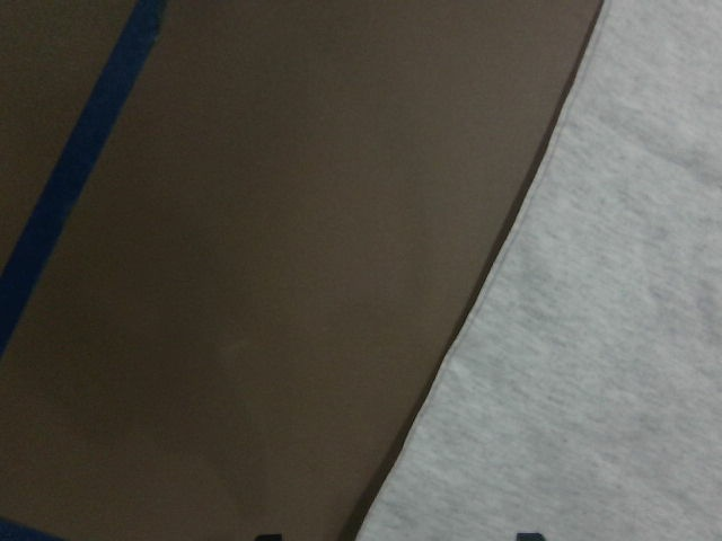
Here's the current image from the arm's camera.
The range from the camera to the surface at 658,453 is 0.181 m.
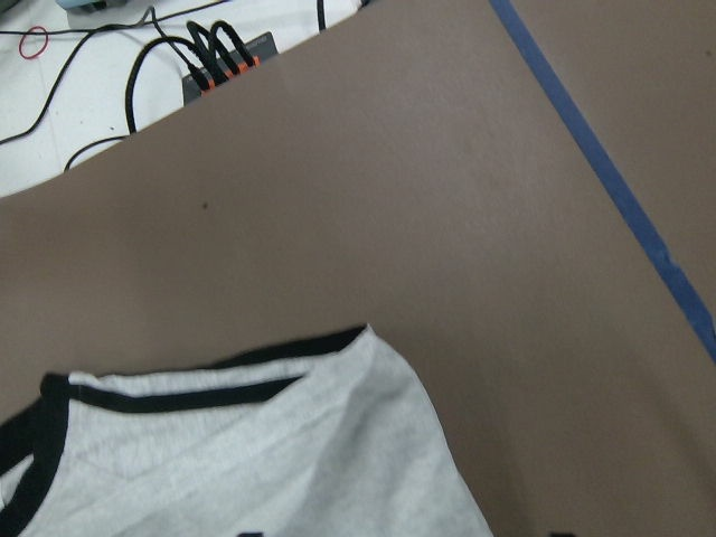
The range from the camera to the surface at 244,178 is 0.326 m.
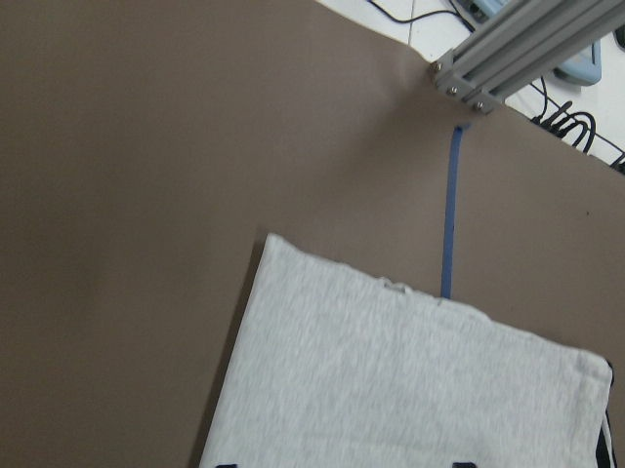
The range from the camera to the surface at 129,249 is 0.250 m.
